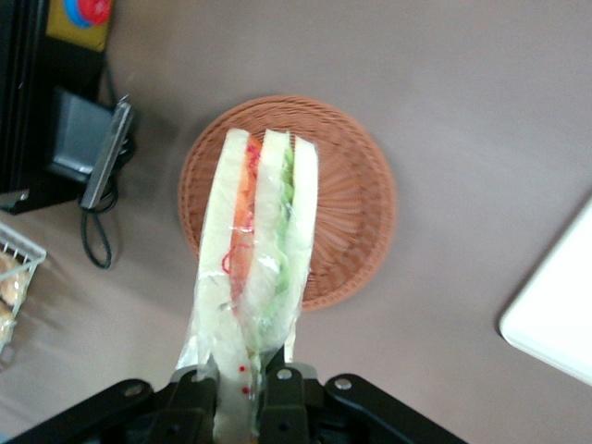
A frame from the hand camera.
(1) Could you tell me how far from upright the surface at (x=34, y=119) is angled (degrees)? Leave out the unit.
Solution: 8
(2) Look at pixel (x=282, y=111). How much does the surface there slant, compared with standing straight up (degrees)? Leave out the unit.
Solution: 37
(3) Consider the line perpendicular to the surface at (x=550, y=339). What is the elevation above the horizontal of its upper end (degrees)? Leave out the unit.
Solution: 90
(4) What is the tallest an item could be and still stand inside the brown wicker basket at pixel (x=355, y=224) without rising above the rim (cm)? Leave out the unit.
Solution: 4.7
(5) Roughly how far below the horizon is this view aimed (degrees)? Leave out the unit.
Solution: 73
